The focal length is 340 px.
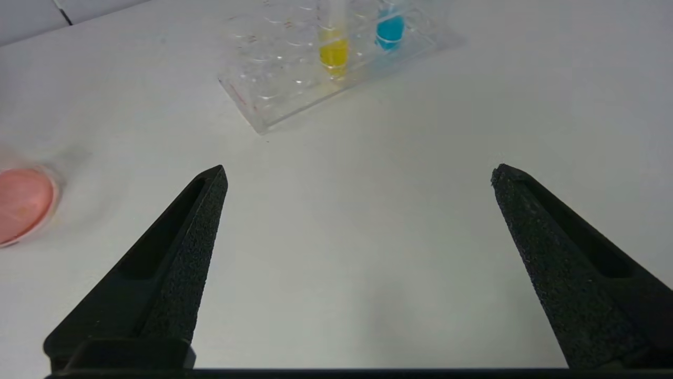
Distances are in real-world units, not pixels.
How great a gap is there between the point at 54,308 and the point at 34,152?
152mm

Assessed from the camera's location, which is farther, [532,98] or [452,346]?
[532,98]

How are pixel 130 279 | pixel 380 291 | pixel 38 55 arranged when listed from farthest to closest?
pixel 38 55
pixel 380 291
pixel 130 279

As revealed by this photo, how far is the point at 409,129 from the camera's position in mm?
346

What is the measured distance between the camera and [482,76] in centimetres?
39.2

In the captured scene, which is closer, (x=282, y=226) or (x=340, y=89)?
(x=282, y=226)

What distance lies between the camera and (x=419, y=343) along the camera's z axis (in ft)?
0.806

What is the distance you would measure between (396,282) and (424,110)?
188mm

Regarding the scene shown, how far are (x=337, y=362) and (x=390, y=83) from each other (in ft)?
0.926

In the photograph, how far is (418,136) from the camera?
1.123 ft

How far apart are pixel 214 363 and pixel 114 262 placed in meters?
0.113

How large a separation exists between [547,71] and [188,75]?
41.5 cm

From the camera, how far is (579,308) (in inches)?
2.99

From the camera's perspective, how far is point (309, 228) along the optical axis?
0.286 metres

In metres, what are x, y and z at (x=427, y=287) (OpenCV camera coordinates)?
(0.074, 0.079, 0.267)

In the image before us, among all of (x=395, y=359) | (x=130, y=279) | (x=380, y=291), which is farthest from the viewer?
(x=380, y=291)

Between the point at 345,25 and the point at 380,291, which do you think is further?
the point at 345,25

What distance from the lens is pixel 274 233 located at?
11.12 inches

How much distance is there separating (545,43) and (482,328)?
375mm

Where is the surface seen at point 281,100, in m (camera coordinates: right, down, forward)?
(-0.053, -0.089, 0.350)

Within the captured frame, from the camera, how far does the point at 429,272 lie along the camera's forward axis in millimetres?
273

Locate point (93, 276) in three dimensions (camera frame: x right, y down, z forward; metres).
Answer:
(-0.183, 0.068, 0.257)

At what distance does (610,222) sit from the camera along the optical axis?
0.307 m
